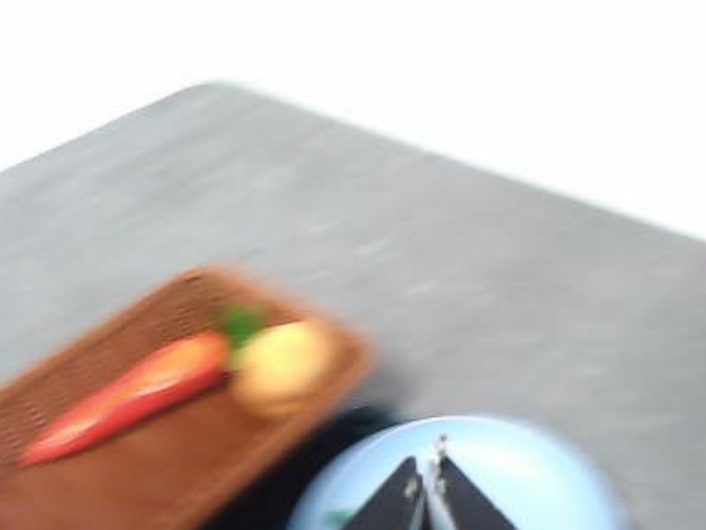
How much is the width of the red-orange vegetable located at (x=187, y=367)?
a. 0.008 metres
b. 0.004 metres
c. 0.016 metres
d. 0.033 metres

d.

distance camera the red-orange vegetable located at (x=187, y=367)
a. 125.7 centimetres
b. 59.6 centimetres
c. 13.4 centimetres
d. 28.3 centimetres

b.

